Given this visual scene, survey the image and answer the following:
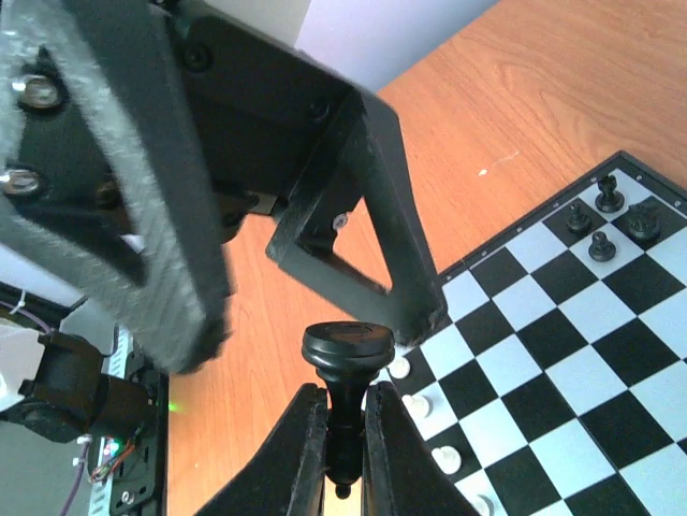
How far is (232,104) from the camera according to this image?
0.384ft

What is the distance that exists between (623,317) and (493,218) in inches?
5.25

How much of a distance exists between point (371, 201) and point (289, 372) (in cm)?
31.1

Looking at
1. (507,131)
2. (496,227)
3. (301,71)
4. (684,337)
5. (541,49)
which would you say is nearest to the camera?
(301,71)

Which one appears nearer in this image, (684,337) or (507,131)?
(684,337)

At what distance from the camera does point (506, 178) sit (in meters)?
0.373

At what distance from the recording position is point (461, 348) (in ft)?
0.990

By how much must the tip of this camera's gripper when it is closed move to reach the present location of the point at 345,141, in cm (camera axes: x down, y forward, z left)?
(-6.9, 3.7, 0.1)

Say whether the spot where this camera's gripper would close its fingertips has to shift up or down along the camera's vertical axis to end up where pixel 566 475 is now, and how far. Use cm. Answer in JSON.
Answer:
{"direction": "down", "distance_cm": 9.0}

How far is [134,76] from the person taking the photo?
7.1 cm

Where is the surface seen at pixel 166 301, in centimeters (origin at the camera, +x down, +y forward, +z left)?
(0.7, 6.6, 2.8)

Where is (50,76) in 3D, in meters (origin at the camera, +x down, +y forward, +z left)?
(-0.035, 0.080, 0.056)

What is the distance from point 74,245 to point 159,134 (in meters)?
0.033

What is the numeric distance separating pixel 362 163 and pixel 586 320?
8.48 inches

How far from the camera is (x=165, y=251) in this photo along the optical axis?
0.065m

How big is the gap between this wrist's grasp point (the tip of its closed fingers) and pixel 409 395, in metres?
0.226

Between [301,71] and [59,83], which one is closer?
[59,83]

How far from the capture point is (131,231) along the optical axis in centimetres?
12.3

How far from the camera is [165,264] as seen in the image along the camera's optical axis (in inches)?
2.58

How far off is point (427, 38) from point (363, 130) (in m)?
0.525

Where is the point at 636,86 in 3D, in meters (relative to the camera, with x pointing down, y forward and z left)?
(-0.141, 0.346, -0.244)

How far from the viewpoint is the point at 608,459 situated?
22.6cm

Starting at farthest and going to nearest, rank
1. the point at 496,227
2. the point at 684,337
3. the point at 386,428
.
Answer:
the point at 496,227 > the point at 684,337 > the point at 386,428

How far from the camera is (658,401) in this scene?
226 millimetres

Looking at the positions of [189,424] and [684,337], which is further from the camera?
[189,424]

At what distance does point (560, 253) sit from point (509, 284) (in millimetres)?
41

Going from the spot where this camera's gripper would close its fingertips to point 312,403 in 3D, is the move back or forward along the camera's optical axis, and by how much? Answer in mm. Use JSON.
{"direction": "back", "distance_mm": 20}
